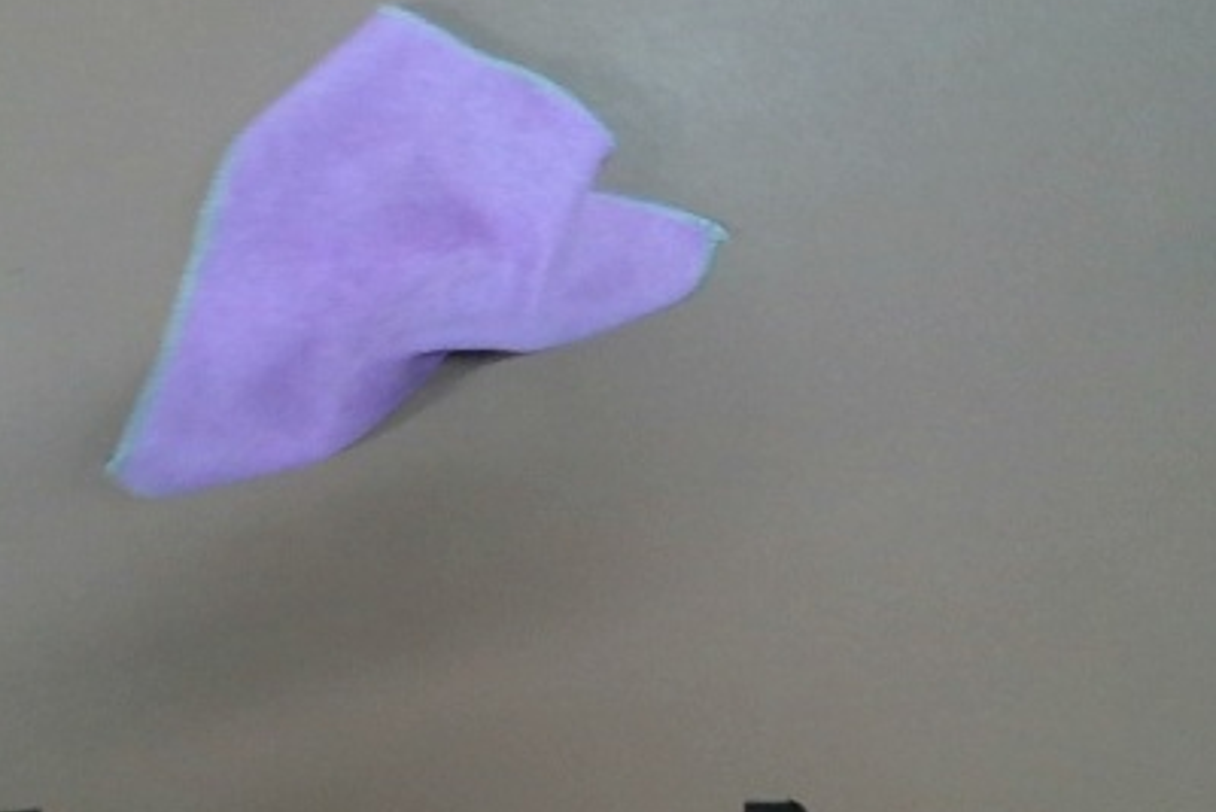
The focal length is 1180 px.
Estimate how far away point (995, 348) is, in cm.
48.6
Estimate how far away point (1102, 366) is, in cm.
48.5
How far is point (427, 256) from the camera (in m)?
0.48
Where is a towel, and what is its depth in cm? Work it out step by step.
Pixel: (402, 253)
Edge pixels: (297, 83), (427, 377)
Span in pixels = √((427 − 297)² + (377 − 83)²) = 321 px
True span ≈ 13.1 cm
Distance = focal length × true span / span in pixels = 1180 × 13.1 / 321 = 48.2 cm
